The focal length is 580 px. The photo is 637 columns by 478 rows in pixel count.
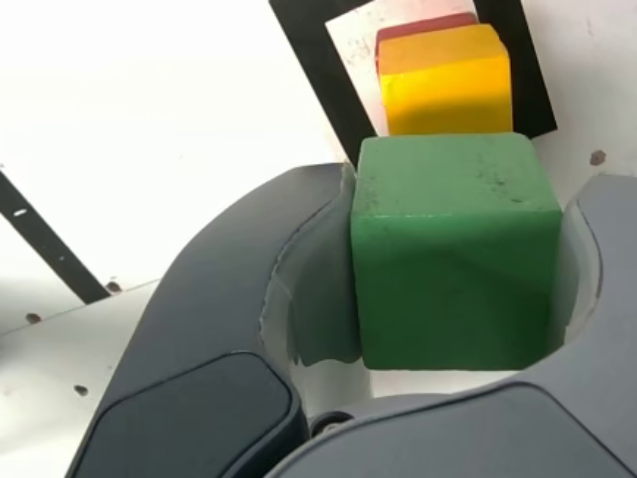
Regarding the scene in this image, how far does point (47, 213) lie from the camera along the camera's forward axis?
0.320 metres

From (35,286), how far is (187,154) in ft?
0.459

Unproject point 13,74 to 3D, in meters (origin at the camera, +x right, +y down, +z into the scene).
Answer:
(-0.143, -0.078, 0.275)

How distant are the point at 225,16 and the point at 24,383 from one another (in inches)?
11.77

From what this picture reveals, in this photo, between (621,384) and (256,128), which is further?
(256,128)

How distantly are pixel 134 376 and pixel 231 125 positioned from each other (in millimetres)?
217

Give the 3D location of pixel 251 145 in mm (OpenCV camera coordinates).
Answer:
(-33, -46, 284)

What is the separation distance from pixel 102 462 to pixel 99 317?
31.8cm

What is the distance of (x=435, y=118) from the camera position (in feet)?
0.600

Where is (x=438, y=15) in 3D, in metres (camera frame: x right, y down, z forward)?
(0.051, -0.096, 0.240)

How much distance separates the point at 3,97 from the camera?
28.3 cm

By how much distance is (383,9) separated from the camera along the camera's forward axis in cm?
24.1

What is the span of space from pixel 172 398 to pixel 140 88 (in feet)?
0.755

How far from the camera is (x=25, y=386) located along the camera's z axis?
0.409 meters

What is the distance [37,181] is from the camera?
30.9 centimetres

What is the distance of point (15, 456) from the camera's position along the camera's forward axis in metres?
0.461

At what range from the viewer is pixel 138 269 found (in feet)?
1.106

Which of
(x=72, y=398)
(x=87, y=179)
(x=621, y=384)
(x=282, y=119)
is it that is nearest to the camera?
(x=621, y=384)

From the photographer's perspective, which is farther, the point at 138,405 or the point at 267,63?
the point at 267,63

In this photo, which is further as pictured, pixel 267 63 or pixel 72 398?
pixel 72 398

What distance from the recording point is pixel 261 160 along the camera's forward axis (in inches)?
11.37

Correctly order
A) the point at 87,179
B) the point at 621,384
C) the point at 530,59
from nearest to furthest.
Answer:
the point at 621,384, the point at 530,59, the point at 87,179

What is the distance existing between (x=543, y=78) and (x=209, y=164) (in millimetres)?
166
